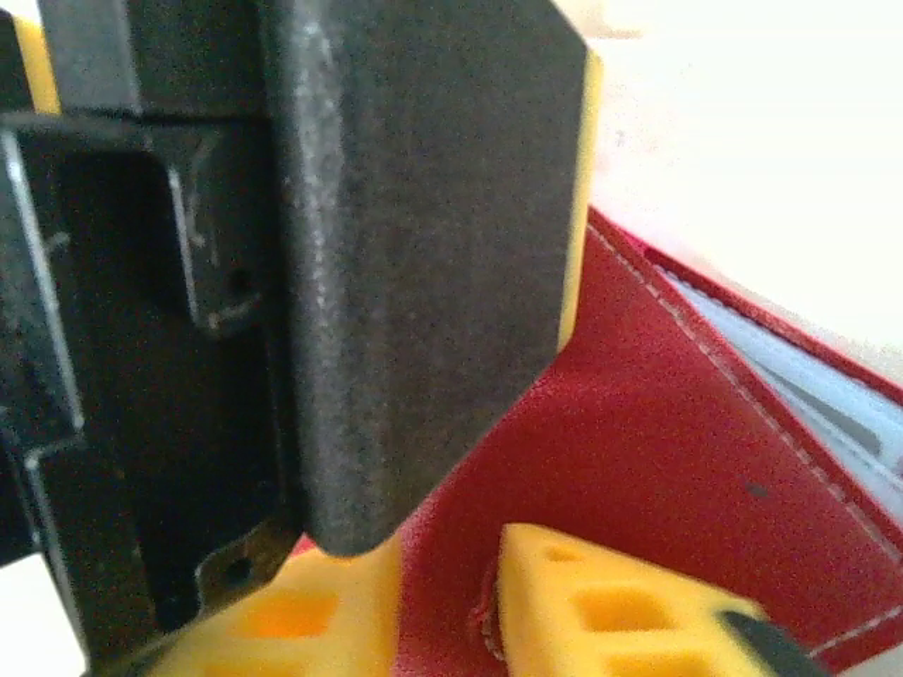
**Given the gripper's current pointing direction, how far ahead of the fingertips is the red card holder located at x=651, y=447?**
~0.009 meters

**Is the robot's tool lined up with the red card holder, allowing 0.02 meters of error? Return a boolean.**
False

